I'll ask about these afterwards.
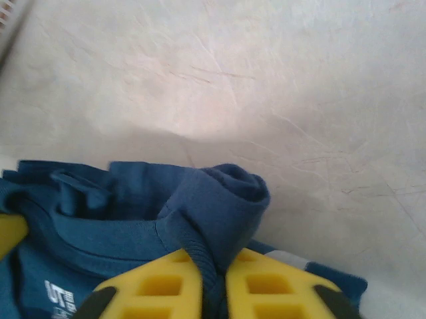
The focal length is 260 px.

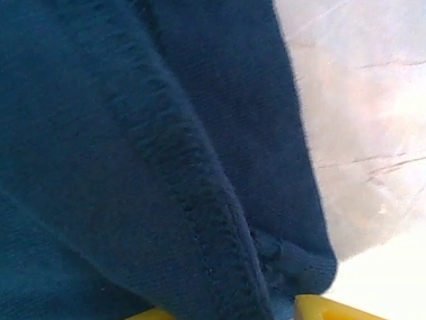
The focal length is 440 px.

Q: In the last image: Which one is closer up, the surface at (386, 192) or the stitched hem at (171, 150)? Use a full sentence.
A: Of the surface at (386, 192) and the stitched hem at (171, 150), the shallower in depth is the stitched hem at (171, 150).
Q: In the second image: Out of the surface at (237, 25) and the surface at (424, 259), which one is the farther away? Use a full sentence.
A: Of the two, the surface at (237, 25) and the surface at (424, 259), the farther is the surface at (424, 259).
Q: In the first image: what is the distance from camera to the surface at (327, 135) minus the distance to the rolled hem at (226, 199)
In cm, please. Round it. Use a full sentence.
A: The surface at (327, 135) sits deeper in the scene than the rolled hem at (226, 199), by 5 cm.
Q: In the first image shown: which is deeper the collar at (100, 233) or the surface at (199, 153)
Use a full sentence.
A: In terms of distance to the camera, between the collar at (100, 233) and the surface at (199, 153) the larger belongs to the surface at (199, 153).
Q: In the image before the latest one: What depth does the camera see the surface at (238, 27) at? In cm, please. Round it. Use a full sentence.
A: The surface at (238, 27) lies at roughly 16 cm from the camera.
